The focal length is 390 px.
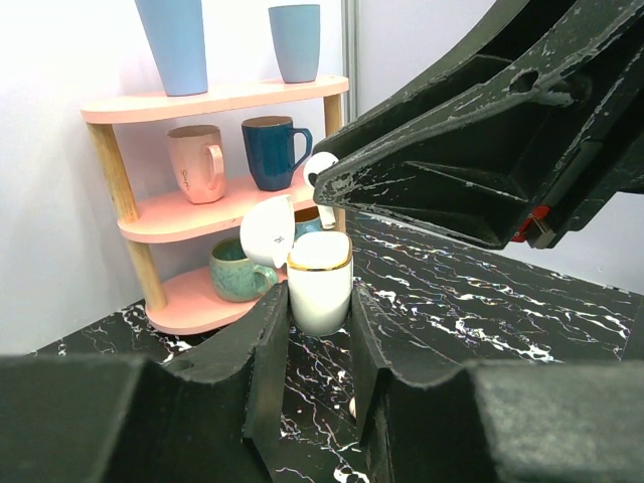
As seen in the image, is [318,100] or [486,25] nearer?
[486,25]

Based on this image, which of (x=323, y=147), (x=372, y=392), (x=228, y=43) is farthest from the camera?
(x=228, y=43)

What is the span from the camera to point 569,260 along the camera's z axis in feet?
2.555

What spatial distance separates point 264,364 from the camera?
3.21 inches

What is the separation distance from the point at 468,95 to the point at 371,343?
0.093m

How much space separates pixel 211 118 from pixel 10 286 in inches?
16.90

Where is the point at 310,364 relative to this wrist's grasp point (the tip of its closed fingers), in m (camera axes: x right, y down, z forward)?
(-0.017, 0.156, 0.426)

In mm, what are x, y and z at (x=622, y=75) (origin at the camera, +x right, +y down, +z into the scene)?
(85, -48, 111)

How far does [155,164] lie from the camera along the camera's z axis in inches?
27.09

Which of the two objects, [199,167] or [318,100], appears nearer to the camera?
[199,167]

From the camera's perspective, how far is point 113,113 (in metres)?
0.471

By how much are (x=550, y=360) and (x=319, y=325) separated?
0.553 meters

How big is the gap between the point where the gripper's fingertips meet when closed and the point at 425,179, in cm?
6.0

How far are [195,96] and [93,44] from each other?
17.9cm

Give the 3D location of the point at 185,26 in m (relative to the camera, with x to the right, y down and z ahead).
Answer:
(-0.181, -0.287, 0.511)

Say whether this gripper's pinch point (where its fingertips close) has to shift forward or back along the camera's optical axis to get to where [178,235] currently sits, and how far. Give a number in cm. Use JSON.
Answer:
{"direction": "forward", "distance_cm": 40.2}

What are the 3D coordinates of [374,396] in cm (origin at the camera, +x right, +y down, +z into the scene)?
(1.0, 2.8, 7.3)

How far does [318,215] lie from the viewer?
0.707 meters

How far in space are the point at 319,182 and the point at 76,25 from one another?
0.601 meters

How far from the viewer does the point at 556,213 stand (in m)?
0.151

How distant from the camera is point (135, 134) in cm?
64.8

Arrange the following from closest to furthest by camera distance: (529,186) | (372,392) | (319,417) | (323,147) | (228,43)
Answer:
(372,392), (529,186), (323,147), (319,417), (228,43)

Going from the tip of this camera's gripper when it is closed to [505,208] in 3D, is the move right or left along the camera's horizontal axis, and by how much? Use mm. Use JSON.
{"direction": "right", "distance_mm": 73}

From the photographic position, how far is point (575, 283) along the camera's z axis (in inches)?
28.22

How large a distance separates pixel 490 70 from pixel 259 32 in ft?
2.392

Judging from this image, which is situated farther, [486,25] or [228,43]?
[228,43]

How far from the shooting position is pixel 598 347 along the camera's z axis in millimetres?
573
